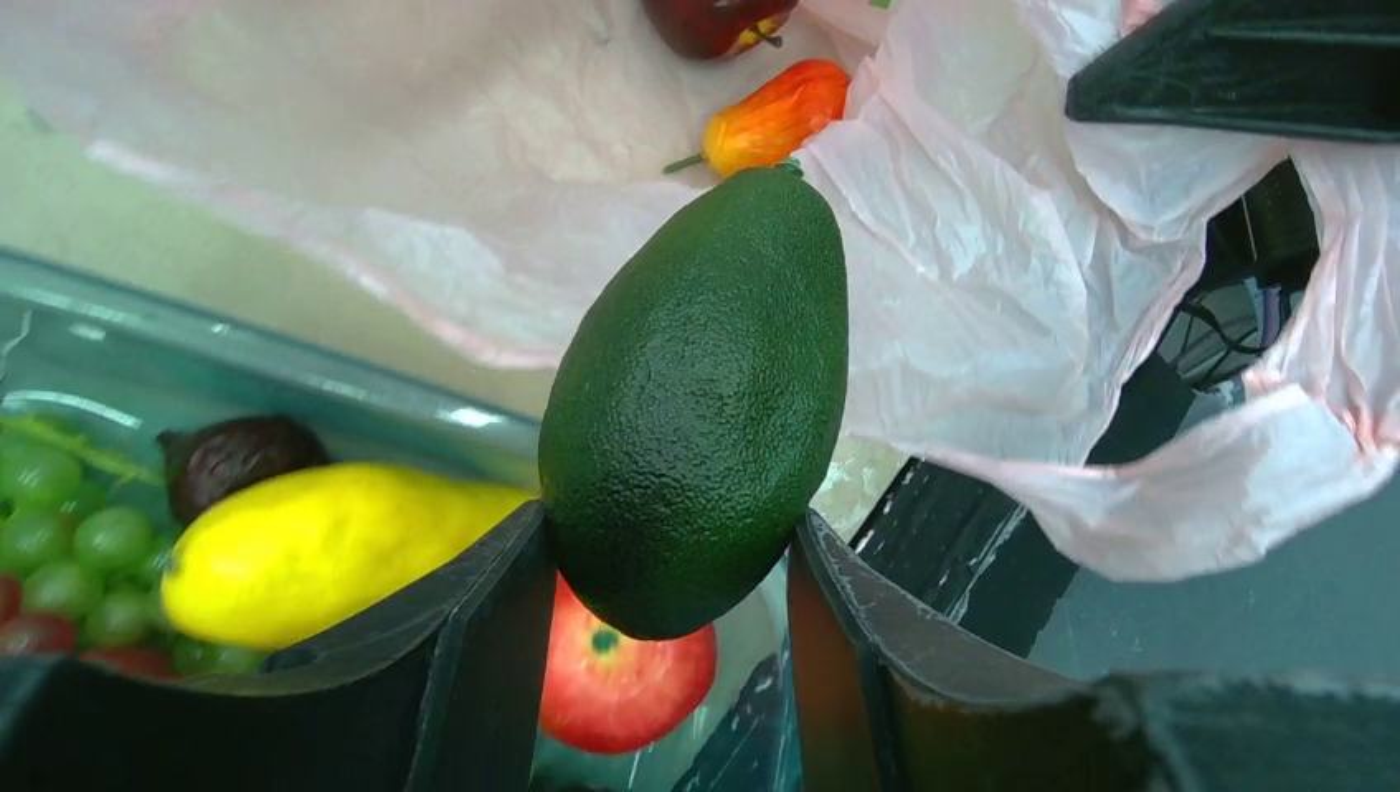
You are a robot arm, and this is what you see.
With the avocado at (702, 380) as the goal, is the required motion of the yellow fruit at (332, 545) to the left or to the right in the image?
right
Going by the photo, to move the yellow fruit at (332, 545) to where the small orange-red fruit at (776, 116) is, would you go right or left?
right
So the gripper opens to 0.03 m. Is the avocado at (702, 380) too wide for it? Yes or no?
yes
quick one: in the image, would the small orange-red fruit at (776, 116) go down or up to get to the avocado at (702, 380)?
down
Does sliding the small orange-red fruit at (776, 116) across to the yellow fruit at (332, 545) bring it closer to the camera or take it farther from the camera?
closer
